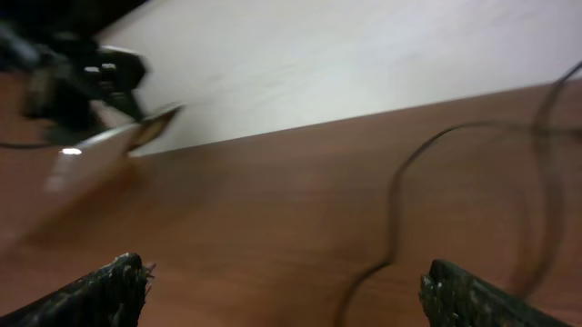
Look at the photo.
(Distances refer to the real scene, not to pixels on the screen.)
[request] How far would I have to move to get from point (165,149) to point (426,123) in a straight line?
[reply] Roughly 79.5 cm in a straight line.
[request] Looking at this photo, is point (469,271) farther from the camera than point (411,99)? Reply YES or NO.
[reply] NO
[request] If you stretched a string from point (233,174) straight to point (411,99), how long would it be?
[reply] Straight line: 39.0 cm.
[request] Which is closest to the camera between point (86,216) and point (343,150)?
[reply] Point (343,150) is in front.
[request] What's the depth to point (233,174)?
[reply] 62.4 cm, roughly.
[request] Need depth of point (165,149) from the camera.
[reply] Estimated at 97.3 cm.
